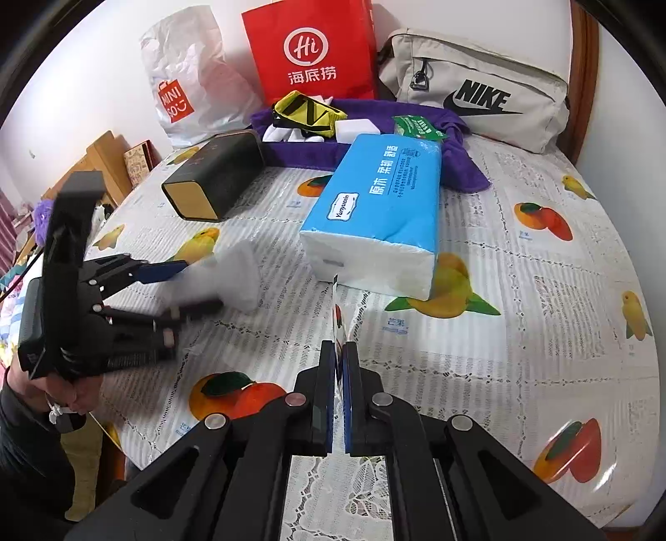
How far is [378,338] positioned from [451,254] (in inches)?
3.89

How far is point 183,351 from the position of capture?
7.01 inches

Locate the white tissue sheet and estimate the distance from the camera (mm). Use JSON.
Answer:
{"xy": [233, 275], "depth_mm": 216}

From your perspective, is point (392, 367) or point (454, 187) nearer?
point (392, 367)

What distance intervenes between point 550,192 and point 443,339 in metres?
0.287

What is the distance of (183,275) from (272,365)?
12.7cm

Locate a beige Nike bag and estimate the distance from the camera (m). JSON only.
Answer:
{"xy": [479, 92], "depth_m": 0.281}

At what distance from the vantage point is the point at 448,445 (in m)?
0.060

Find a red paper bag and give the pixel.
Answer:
(310, 50)

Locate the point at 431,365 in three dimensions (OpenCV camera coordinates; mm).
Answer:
(60, 53, 153)

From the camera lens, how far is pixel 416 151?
0.197 metres

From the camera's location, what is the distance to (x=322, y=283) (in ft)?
0.658

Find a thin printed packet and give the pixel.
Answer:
(338, 316)

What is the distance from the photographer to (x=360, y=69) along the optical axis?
0.347 m

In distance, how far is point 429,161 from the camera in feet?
0.617

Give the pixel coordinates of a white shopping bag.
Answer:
[187, 79]

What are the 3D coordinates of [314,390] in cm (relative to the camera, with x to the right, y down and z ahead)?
(-0.9, 3.9, 8.7)

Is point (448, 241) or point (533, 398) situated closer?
point (533, 398)

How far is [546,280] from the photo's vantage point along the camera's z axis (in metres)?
0.174

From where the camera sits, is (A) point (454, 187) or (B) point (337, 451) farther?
(A) point (454, 187)

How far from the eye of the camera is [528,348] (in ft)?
0.476

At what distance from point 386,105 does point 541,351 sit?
1.420 ft

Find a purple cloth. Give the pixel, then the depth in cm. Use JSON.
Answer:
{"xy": [458, 162], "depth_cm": 23.6}
